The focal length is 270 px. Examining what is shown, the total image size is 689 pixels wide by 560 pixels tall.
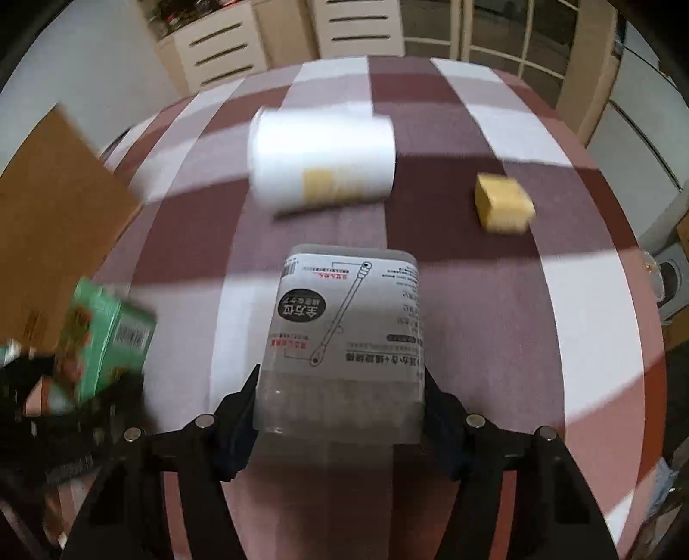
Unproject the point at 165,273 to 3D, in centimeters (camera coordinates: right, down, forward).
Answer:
(-13.5, -1.9, 17.4)

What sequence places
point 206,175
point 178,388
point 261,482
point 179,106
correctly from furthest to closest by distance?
point 179,106 → point 206,175 → point 178,388 → point 261,482

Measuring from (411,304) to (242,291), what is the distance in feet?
0.343

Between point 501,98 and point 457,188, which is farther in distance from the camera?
point 501,98

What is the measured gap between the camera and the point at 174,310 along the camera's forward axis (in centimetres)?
16.0

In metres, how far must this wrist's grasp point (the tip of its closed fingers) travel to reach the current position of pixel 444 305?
0.065

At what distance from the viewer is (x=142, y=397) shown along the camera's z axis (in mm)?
139

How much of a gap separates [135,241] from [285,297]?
0.205 metres

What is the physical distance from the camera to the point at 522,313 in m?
0.127

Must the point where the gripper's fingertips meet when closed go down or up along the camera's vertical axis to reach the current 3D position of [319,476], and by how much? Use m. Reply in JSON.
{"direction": "down", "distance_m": 0.054}

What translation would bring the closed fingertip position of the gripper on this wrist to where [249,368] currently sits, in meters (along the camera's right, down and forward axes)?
(-0.051, 0.003, 0.009)

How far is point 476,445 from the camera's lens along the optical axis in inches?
2.37

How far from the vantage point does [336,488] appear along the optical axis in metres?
0.108

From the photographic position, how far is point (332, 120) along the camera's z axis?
0.126 metres

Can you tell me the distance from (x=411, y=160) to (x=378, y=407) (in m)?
0.179

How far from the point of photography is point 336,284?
0.341 ft

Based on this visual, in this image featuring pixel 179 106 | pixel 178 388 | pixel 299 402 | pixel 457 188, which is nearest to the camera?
pixel 299 402

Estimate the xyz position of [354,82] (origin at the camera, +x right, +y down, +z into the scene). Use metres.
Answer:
(0.019, -0.268, 0.250)

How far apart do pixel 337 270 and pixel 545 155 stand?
25.1 cm

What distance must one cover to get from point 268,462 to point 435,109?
0.326 meters

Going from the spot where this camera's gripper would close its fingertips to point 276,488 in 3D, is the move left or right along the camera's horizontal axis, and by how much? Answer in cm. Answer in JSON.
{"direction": "left", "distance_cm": 3.4}

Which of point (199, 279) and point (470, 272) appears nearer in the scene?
point (470, 272)

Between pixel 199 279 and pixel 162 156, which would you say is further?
pixel 162 156

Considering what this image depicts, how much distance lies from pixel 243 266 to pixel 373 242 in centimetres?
8.4

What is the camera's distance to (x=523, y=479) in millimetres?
51

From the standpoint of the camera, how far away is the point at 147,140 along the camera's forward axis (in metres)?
0.298

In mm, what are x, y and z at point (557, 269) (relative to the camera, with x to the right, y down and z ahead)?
(148, -19, 133)
